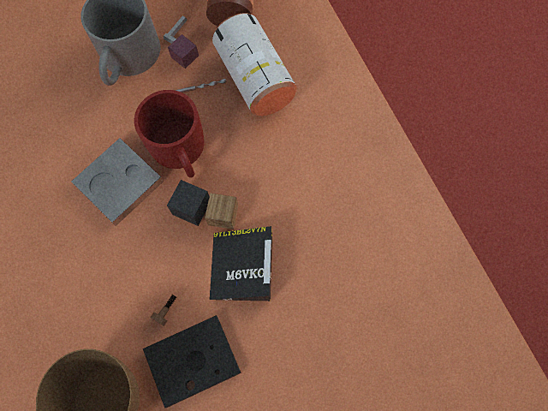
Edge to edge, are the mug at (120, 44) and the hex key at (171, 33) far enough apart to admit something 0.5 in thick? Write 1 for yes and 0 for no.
0

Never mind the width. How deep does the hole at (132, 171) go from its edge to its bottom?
~0.2 in

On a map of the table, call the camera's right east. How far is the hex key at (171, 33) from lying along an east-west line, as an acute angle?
~56 deg

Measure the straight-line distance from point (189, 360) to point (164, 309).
~2.6 in

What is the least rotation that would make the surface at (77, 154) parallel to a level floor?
~0 deg

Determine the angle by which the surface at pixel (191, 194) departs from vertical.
~90 deg

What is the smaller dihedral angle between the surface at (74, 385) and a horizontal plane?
~75 deg

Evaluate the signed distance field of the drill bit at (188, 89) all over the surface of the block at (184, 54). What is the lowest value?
~1.2 in

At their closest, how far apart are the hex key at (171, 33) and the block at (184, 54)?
~0.4 in

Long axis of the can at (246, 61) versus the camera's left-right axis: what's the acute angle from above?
~63 deg

